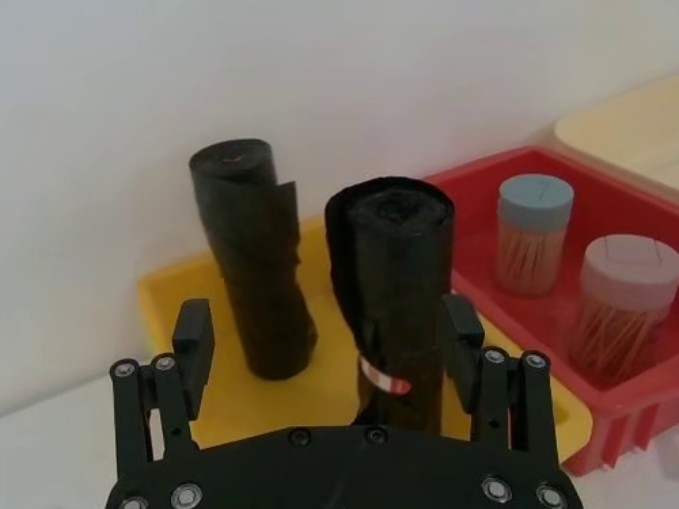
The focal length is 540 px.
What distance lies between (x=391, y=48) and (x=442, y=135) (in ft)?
0.299

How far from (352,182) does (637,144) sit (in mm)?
332

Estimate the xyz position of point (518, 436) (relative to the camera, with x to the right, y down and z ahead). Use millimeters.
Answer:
(46, 47, 139)

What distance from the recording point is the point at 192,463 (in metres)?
0.112

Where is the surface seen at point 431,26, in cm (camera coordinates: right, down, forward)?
(6.8, -17.0, 40.1)

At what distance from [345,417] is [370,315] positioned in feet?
0.407

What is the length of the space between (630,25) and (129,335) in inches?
20.43

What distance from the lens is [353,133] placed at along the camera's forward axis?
0.403 meters

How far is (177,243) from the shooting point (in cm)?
35.9

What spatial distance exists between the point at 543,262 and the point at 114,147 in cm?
30.6

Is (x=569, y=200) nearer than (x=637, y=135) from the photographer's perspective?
Yes

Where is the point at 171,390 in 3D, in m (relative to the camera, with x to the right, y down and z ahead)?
(-0.045, 0.037, 0.141)

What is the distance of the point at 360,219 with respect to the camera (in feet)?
0.734

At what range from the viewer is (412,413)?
0.265 m

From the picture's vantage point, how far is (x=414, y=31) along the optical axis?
39.6 centimetres

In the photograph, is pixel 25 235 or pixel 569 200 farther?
pixel 569 200

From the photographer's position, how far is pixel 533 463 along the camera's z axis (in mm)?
114

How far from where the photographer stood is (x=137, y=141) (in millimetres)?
319

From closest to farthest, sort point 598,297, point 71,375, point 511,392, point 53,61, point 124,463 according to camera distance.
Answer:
point 124,463
point 511,392
point 53,61
point 598,297
point 71,375

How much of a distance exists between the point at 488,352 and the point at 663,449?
22.5cm

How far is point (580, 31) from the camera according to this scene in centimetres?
48.1

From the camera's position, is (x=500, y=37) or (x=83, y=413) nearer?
(x=83, y=413)

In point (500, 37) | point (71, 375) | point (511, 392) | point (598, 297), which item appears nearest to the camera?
point (511, 392)
